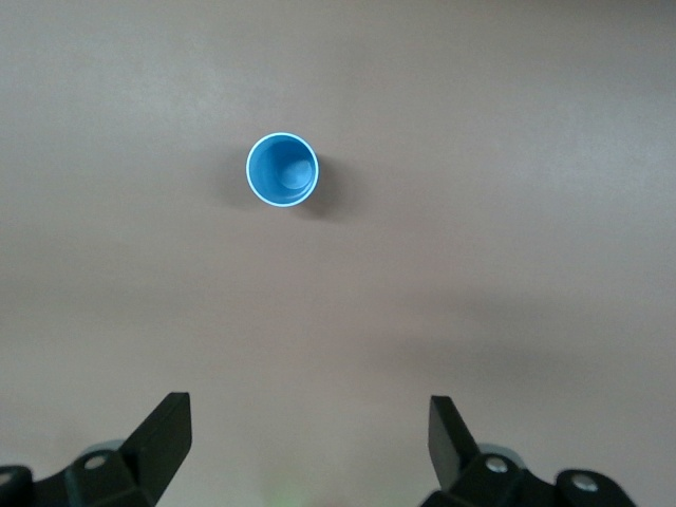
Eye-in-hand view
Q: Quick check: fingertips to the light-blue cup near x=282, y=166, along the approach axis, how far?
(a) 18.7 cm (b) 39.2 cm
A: (b)
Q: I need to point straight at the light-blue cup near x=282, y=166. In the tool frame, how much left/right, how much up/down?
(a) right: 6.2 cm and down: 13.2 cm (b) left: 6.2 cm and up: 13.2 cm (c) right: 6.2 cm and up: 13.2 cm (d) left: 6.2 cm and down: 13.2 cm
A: (b)
